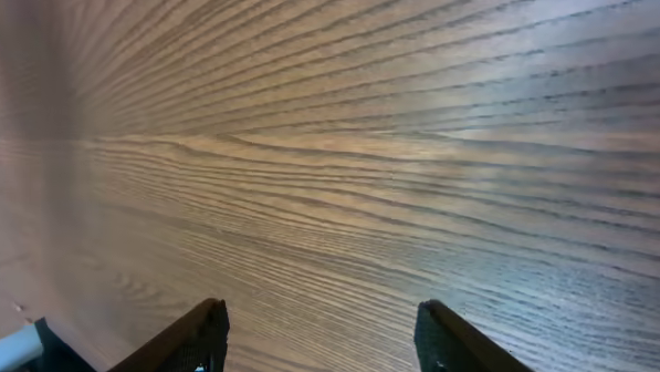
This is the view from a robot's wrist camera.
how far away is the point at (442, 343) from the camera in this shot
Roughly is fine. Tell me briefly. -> Maybe 8 cm.
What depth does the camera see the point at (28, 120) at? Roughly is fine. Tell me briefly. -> I'd say 47 cm.
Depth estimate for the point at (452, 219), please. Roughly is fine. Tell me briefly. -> Looks like 17 cm.
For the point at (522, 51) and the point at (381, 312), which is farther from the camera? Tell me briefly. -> Probably the point at (381, 312).
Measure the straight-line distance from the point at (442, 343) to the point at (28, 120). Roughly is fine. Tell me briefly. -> 60 cm
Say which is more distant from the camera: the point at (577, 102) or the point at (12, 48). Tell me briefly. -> I think the point at (12, 48).
